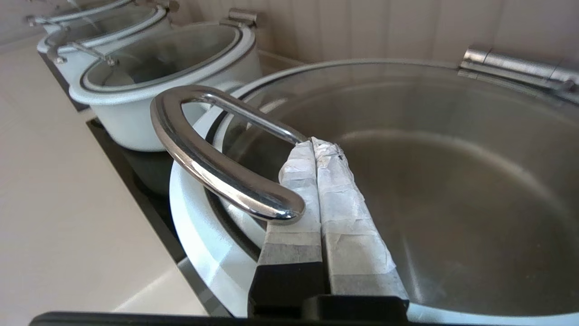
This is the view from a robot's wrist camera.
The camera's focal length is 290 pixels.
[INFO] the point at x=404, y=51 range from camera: 0.442 m.
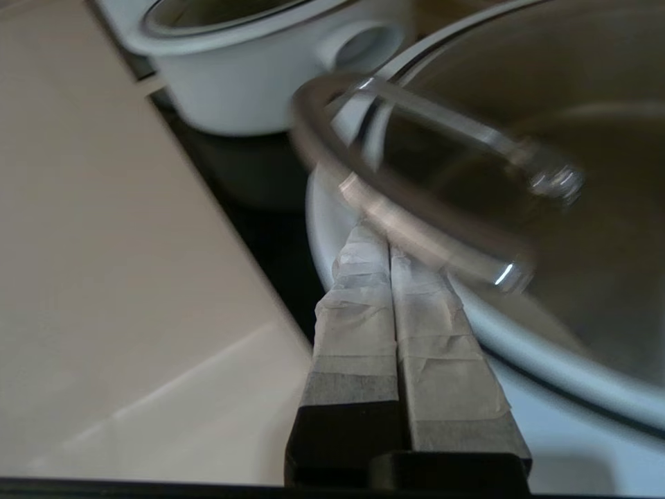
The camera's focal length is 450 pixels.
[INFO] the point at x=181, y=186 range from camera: 0.475 m.
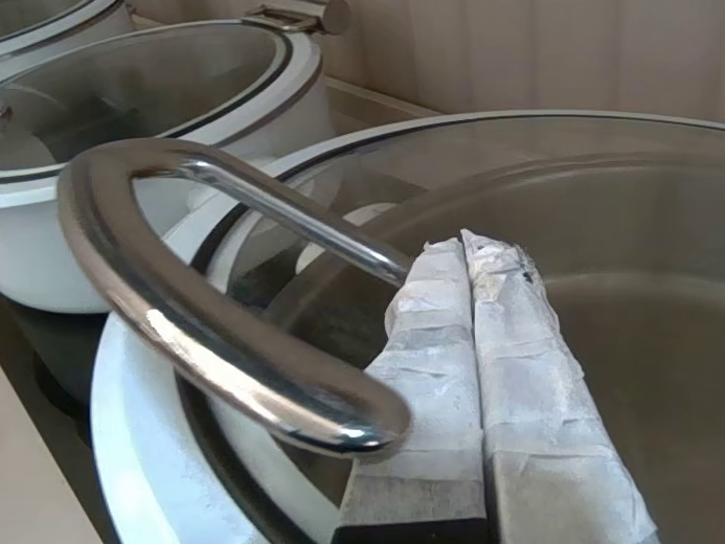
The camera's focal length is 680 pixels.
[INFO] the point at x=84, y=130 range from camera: 0.630 m.
